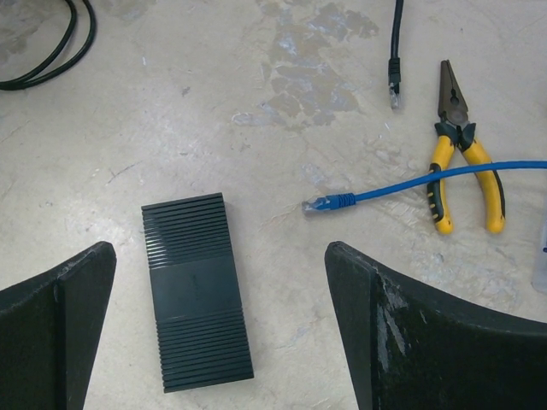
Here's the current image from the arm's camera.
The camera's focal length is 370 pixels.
### Would moving the gripper 25 cm in its pointing direction leave it still before the pliers at (455, 128)? (yes/no)
No.

### Would a move to the left bring the gripper in line with the pliers at (455, 128)? (yes/no)
No.

